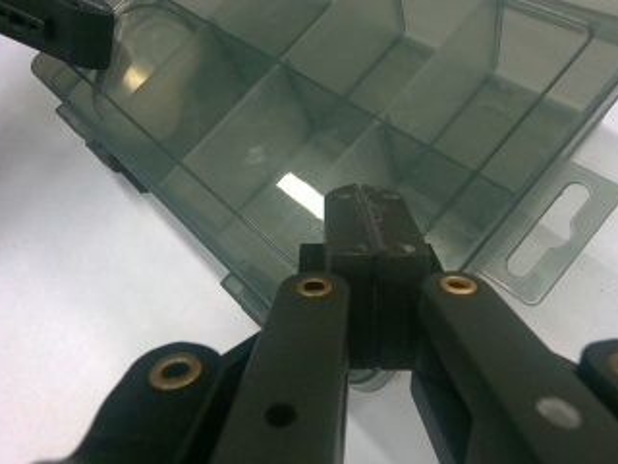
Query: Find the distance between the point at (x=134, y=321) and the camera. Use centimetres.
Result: 18.1 centimetres, roughly.
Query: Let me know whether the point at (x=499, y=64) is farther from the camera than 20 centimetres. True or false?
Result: False
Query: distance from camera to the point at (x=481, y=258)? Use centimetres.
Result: I'd estimate 10.9 centimetres.
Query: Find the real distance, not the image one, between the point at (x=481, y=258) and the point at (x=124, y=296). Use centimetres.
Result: roughly 15.1 centimetres
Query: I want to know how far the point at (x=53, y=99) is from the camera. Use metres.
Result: That's 0.264 metres.
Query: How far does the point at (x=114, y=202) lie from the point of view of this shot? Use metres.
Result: The depth is 0.213 metres.
